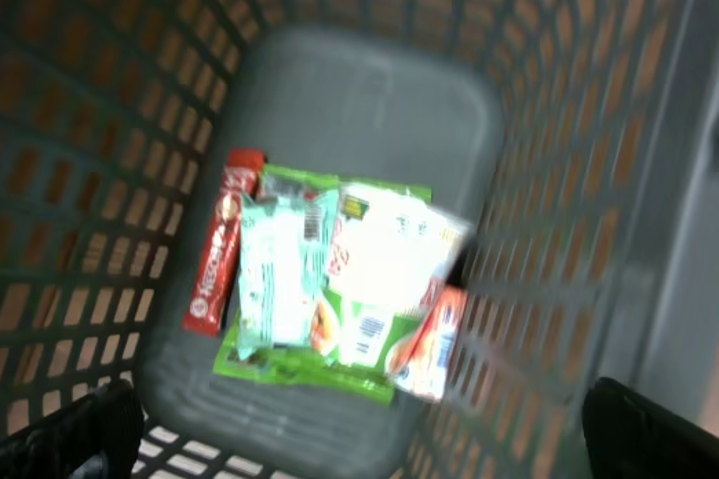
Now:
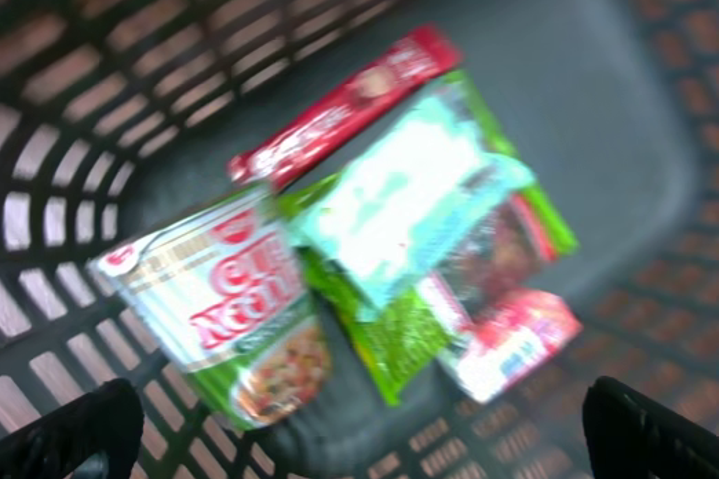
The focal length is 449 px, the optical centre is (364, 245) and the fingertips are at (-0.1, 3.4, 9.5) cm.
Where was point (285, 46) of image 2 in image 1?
[151, 241]
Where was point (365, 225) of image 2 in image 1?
[272, 309]
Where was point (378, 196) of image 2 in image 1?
[265, 287]
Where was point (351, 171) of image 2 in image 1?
[241, 285]
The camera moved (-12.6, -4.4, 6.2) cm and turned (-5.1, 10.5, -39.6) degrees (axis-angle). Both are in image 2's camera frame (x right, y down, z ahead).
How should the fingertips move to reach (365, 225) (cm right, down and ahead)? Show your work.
In image 1: (272, 309)
Lens distortion: small
With the camera's turn undone = (272, 309) rotated by (5.1, -10.5, 39.6) degrees = (181, 168)
Shift in x = 181 − 365 = -184 px
Pixels from centre = 181 − 364 = -183 px
Depth = (focal length × move right − pixels from centre × move ahead) / shift = (449 × (-12.6) − (-183) × 6.2) / (-184) = (-5657.4 − (-1134.6)) / (-184) = -4522.8 / (-184) = 24.6 cm
Right of the camera = (x − centre x) × depth / focal length = (365 − 364) × 24.6 / 449 = 0.1 cm
Down from the camera = (y − centre y) × depth / focal length = (225 − 245) × 24.6 / 449 = -1.1 cm
From the fingertips = (right, down, depth) − fingertips = (0.1, -1.1, 24.6) − (-0.1, 3.4, 9.5) = (0.2, -4.5, 15.1) cm
Would closing now pinch that exact spot? no
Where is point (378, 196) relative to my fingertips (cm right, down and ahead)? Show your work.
In image 1: (265, 287)
Lens distortion: small
With the camera's turn undone = (265, 287) rotated by (5.1, -10.5, 39.6) degrees = (189, 145)
Shift in x = 189 − 378 = -189 px
Pixels from centre = 189 − 364 = -175 px
Depth = (focal length × move right − pixels from centre × move ahead) / shift = (449 × (-12.6) − (-175) × 6.2) / (-189) = (-5657.4 − (-1085)) / (-189) = -4572.4 / (-189) = 24.2 cm
Right of the camera = (x − centre x) × depth / focal length = (378 − 364) × 24.2 / 449 = 0.8 cm
Down from the camera = (y − centre y) × depth / focal length = (196 − 245) × 24.2 / 449 = -2.6 cm
From the fingertips = (right, down, depth) − fingertips = (0.8, -2.6, 24.2) − (-0.1, 3.4, 9.5) = (0.9, -6.0, 14.7) cm
Would closing now pinch that exact spot? no
